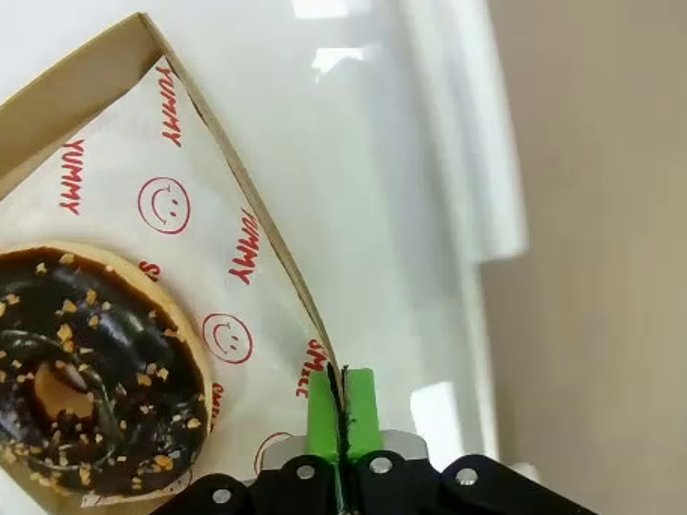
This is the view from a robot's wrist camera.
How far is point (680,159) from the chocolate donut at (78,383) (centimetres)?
22.5 centimetres
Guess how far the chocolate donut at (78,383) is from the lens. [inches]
5.9 inches
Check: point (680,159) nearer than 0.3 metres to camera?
yes
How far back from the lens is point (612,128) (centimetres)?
17.2 centimetres
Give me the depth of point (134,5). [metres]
0.135 metres
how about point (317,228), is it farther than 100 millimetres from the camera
yes
